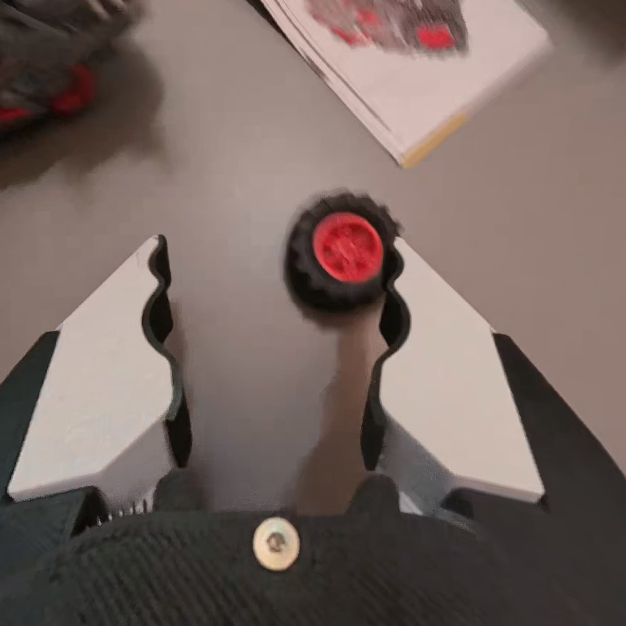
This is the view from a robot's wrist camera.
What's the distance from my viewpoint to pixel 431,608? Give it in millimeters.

50 mm

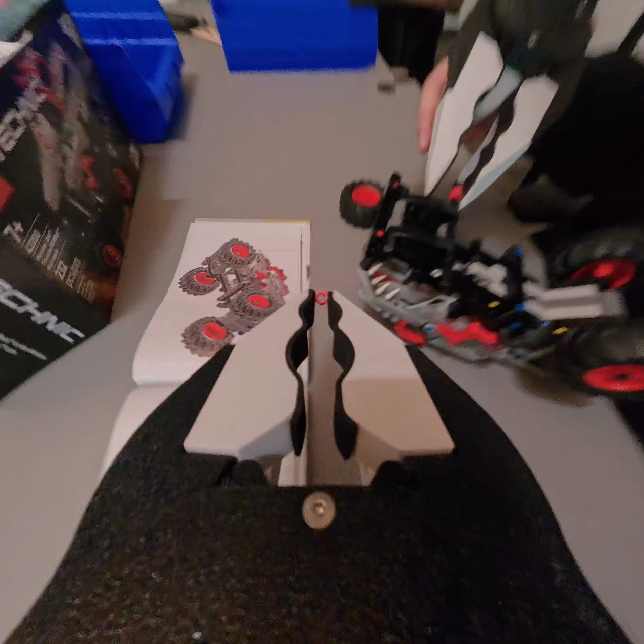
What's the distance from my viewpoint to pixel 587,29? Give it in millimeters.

186 mm

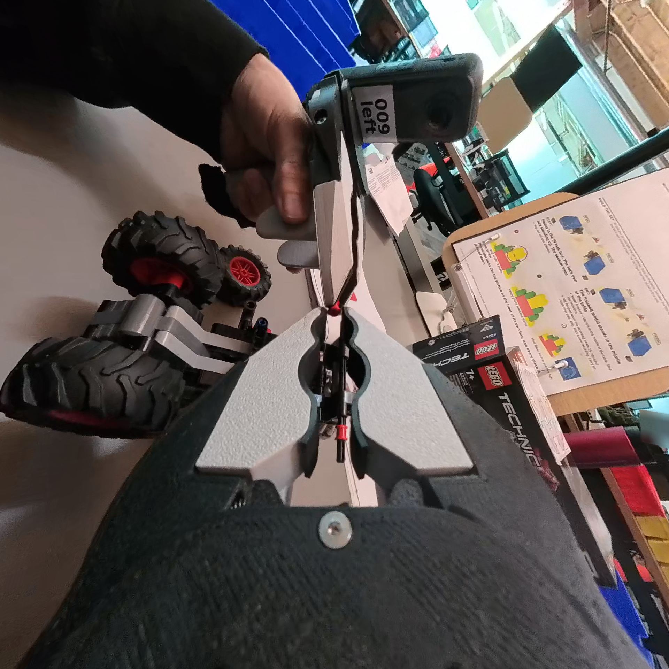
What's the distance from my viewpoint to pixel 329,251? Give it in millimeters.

145 mm

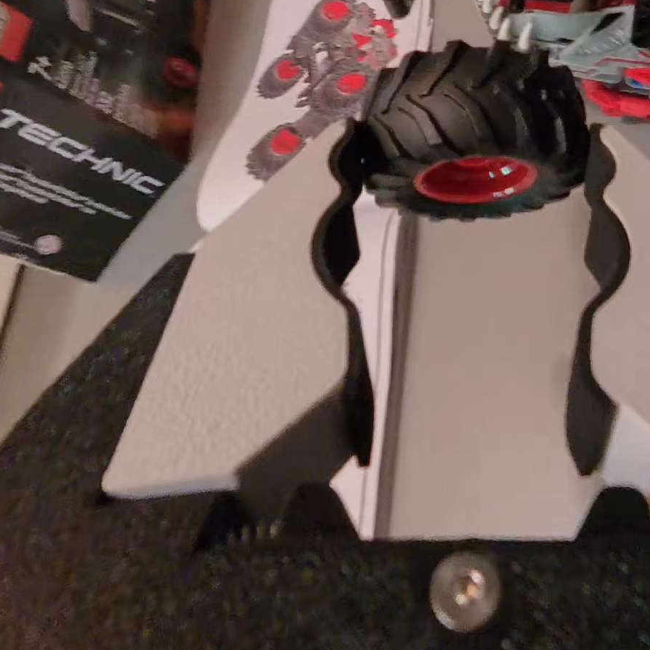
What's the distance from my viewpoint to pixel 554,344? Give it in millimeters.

206 mm

